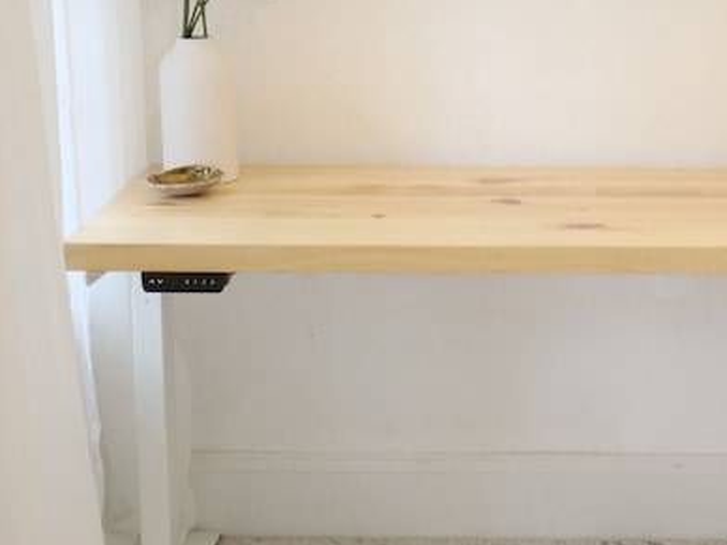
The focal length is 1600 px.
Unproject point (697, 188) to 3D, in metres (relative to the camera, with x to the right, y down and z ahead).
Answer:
(0.52, -0.13, 2.45)

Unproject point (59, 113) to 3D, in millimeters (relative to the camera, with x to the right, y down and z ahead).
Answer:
(-454, -239, 2430)

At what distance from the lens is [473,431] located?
2810mm

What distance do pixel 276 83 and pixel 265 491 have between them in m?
0.73

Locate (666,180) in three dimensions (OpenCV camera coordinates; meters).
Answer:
(0.48, -0.15, 2.51)

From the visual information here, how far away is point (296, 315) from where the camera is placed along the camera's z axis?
9.15 ft

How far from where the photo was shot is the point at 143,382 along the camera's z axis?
2.45 metres

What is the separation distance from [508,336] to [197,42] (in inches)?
29.2

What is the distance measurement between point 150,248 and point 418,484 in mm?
857

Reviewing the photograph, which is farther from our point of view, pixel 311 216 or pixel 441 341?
pixel 441 341

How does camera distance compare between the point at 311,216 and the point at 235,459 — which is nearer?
the point at 311,216

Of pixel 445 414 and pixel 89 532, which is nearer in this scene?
pixel 89 532

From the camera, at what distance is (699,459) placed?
109 inches

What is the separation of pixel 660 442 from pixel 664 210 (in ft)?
2.00

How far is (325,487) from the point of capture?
112 inches

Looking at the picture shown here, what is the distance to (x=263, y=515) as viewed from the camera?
2.87m

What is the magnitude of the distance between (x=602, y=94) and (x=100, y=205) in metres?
0.83

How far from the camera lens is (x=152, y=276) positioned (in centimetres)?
230

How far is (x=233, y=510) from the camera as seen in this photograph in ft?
9.44

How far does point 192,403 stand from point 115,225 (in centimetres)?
65

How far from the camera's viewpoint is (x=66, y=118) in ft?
8.05
